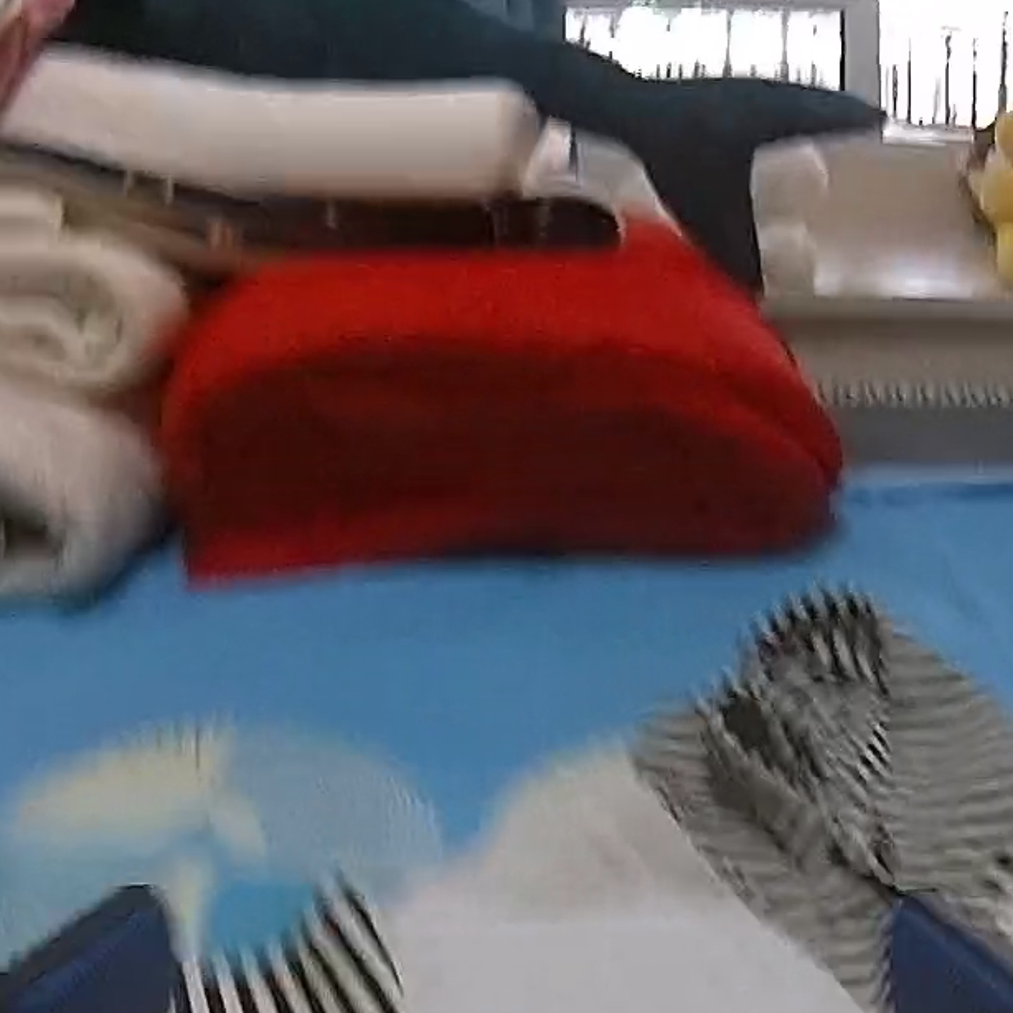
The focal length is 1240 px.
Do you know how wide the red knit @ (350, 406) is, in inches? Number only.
10.2

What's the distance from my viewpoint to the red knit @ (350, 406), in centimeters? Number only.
100.5

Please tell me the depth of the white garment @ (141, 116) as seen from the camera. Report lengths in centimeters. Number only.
103.5

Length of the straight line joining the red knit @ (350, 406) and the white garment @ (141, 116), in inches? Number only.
14.1

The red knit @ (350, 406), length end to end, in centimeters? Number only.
55.6

